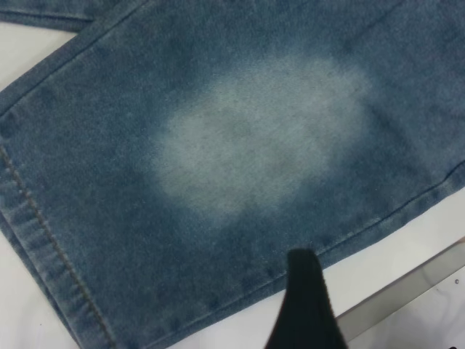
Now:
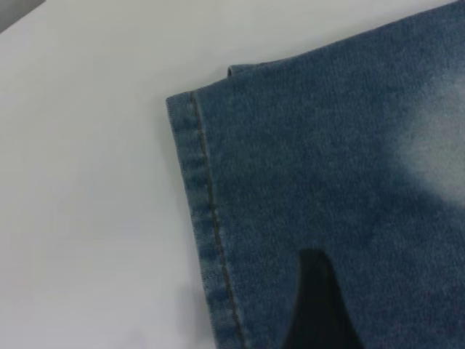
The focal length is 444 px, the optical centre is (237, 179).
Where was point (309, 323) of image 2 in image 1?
on the gripper
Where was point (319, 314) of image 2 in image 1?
on the gripper
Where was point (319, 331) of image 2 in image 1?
on the gripper
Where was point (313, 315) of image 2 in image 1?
on the gripper
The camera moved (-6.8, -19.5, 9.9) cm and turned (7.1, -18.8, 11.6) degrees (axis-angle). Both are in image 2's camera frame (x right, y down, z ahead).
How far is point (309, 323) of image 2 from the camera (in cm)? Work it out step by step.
Same point in image 1: it moves with the camera, so can't triangulate
Depth ≈ 8.9 cm
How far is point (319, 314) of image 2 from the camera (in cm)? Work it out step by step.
Same point in image 1: it moves with the camera, so can't triangulate
Depth ≈ 9.2 cm
